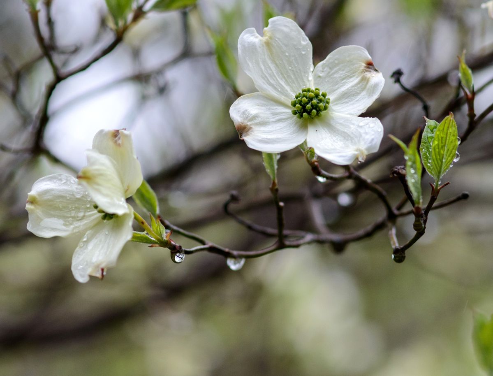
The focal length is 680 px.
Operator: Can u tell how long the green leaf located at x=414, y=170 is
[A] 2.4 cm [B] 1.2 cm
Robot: [A] 2.4 cm
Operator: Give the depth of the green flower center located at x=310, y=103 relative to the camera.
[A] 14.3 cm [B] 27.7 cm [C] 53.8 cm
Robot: [B] 27.7 cm
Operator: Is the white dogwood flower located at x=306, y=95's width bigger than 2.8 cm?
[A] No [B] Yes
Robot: [B] Yes
